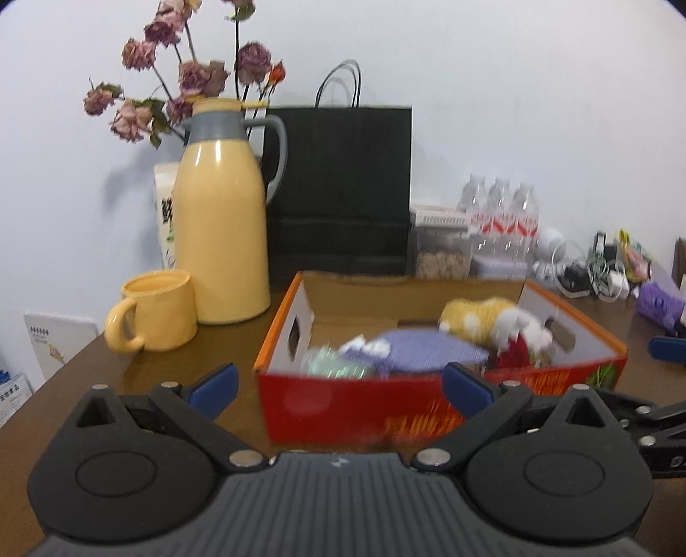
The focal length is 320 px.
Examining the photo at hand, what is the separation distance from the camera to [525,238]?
60.7cm

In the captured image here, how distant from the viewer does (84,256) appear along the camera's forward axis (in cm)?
66.3

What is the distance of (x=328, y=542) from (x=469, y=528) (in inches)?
0.90

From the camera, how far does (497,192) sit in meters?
0.610

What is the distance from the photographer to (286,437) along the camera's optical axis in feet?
0.728

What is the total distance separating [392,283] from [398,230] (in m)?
0.151

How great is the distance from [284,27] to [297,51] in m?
0.074

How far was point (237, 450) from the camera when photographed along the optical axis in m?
0.062

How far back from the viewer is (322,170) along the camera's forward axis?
51.8 cm

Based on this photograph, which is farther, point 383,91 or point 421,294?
point 383,91

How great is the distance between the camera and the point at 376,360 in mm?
251

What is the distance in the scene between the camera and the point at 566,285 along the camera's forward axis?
62.1cm

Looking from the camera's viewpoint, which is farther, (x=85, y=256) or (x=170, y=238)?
(x=85, y=256)

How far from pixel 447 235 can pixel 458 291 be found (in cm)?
13.7

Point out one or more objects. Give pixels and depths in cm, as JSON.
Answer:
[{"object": "open red cardboard box", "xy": [368, 403], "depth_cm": 20.7}, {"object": "purple knitted cloth", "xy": [428, 351], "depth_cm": 30.2}]

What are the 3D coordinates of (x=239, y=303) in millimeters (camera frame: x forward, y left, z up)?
(428, 141, -24)

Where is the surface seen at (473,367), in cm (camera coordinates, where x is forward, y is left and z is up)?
(27.3, -12.3, -7.6)

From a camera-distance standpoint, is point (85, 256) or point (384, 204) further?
point (85, 256)
